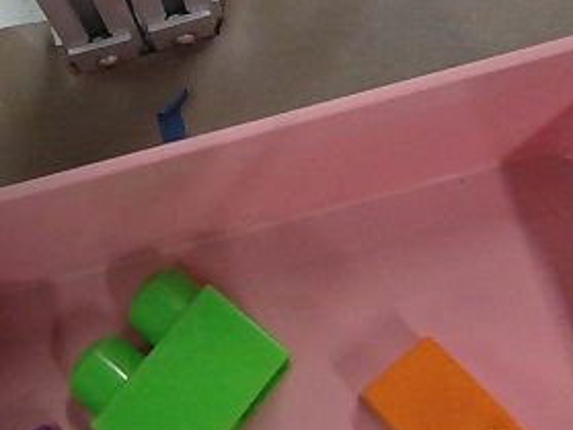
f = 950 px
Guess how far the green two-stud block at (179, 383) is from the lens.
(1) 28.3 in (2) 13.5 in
(2)
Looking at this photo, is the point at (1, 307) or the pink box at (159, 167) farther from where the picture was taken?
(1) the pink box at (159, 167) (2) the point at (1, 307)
(2)
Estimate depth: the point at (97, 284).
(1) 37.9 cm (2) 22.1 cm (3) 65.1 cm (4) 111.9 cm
(1)
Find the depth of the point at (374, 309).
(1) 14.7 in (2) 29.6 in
(1)
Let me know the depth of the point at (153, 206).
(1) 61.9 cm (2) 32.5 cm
(2)
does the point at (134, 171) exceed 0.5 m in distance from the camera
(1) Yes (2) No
(2)
